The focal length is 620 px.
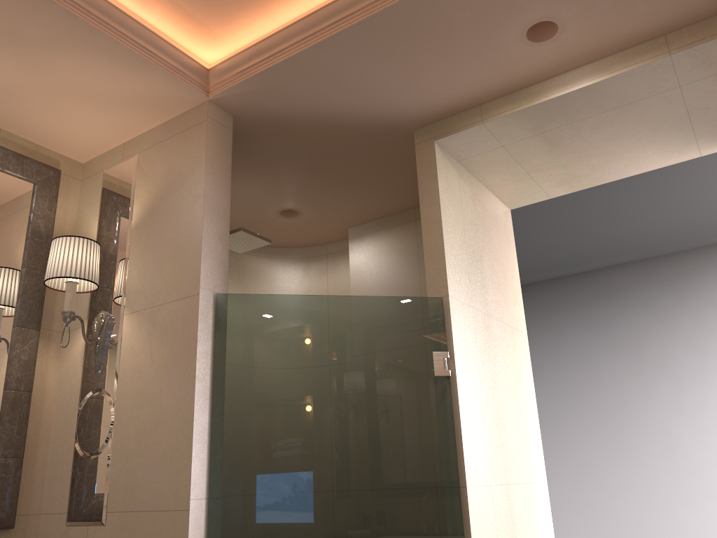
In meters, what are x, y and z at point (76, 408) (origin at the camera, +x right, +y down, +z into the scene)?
(-0.99, 0.49, 2.18)

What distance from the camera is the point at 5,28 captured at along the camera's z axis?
1834mm

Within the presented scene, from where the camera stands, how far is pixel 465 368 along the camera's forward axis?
216 cm

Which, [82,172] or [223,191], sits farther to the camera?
[82,172]

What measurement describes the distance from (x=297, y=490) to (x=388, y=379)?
1231mm

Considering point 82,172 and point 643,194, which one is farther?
point 643,194

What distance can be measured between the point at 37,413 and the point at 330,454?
340 centimetres

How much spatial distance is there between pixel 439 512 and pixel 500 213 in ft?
10.3

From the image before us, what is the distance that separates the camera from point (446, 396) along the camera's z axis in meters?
5.21

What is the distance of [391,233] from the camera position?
3.18 meters

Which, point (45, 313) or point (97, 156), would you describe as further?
point (97, 156)

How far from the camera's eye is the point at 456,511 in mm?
4769

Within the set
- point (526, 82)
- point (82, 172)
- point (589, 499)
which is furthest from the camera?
point (589, 499)

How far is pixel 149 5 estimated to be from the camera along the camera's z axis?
197cm

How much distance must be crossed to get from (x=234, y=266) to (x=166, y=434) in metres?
1.58

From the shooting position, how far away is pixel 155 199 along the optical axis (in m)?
2.23

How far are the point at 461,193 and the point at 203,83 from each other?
1.07m

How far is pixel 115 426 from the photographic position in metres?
2.03

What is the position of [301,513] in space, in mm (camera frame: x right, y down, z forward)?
(-460, 1974, 5008)

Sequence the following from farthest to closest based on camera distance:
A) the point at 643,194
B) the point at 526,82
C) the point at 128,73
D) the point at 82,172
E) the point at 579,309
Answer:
1. the point at 579,309
2. the point at 643,194
3. the point at 82,172
4. the point at 526,82
5. the point at 128,73

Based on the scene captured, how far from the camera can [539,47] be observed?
79.3 inches

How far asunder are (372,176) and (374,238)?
19.5 inches

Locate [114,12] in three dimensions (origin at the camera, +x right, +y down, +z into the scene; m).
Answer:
(-0.73, -0.77, 1.86)
